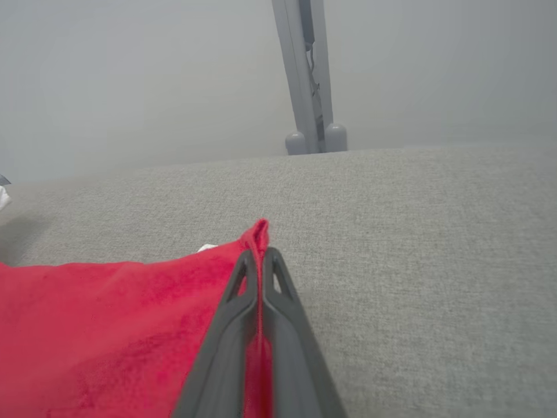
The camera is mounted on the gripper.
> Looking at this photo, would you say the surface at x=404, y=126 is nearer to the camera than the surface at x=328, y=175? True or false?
false
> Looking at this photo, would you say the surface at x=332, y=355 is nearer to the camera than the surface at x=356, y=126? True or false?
true
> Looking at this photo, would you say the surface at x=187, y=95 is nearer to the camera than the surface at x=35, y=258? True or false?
false
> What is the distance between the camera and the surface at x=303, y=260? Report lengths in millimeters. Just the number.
172
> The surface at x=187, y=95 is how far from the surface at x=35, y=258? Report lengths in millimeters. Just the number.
418
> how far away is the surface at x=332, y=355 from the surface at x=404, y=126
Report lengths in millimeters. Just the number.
490
